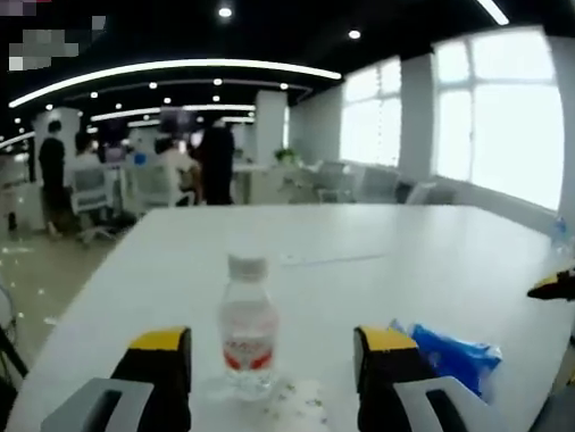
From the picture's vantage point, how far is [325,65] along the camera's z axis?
4.079 meters

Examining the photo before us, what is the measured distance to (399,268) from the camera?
55.3 cm

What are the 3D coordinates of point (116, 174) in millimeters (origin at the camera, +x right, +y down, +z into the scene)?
(-2332, -604, 2680)

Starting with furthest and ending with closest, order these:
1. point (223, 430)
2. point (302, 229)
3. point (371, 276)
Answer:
point (302, 229)
point (371, 276)
point (223, 430)

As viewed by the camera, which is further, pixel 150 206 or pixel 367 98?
pixel 367 98

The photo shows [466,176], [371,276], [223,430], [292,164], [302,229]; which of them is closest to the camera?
[223,430]

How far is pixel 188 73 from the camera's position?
13.654ft

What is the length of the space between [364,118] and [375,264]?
3.988 metres

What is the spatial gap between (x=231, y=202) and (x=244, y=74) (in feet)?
11.426

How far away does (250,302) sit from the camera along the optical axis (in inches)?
7.16

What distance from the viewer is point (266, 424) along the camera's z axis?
0.139 m

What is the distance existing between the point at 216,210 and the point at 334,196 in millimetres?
2147

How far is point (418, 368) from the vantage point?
6.4 cm

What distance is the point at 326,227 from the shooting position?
2.805ft

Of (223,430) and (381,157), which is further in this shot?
(381,157)

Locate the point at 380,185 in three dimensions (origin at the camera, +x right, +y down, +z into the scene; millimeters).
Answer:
(1085, -357, 2670)

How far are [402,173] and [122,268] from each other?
3.418m

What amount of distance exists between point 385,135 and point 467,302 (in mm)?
3573

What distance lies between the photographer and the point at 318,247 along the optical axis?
673 millimetres

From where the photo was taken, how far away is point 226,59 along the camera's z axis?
329.8cm

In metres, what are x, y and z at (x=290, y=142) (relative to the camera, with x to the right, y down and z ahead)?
(0.100, -2.132, 6.810)

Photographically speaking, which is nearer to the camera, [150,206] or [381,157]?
[150,206]

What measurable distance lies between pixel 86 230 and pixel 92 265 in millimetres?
776
